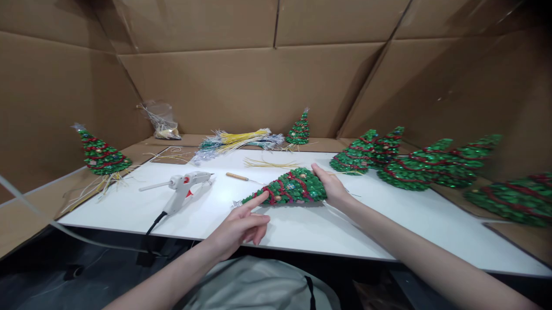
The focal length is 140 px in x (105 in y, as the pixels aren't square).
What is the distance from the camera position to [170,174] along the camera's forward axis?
36.3 cm

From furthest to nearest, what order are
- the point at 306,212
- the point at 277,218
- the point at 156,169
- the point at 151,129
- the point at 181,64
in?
1. the point at 181,64
2. the point at 151,129
3. the point at 156,169
4. the point at 306,212
5. the point at 277,218

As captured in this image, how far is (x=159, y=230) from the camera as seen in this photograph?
21.9 cm

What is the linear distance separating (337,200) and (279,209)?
0.12 m

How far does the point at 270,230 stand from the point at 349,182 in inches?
11.43

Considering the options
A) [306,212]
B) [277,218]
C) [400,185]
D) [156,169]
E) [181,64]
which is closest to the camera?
[277,218]

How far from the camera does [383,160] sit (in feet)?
1.68

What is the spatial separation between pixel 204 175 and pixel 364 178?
0.45 m

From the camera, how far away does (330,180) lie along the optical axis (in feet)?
0.97

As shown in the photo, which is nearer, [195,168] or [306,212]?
[306,212]

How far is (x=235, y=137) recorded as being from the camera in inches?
22.53

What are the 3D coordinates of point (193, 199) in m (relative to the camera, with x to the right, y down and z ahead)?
(-0.198, 0.145, 0.298)

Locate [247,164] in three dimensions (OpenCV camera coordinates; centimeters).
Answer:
(-9.9, 4.2, 45.9)

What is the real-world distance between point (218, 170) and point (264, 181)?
0.16 meters

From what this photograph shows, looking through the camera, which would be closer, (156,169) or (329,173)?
(329,173)

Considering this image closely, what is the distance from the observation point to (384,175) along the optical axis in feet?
1.54

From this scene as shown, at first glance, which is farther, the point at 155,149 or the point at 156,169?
the point at 155,149

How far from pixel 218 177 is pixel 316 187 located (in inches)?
10.16

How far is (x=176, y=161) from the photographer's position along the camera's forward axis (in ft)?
1.38

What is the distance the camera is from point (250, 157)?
1.646 ft

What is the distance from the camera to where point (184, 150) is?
48.9cm

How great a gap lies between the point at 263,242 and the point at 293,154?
0.38 meters

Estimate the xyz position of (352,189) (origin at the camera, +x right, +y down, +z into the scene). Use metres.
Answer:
(0.188, 0.118, 0.413)
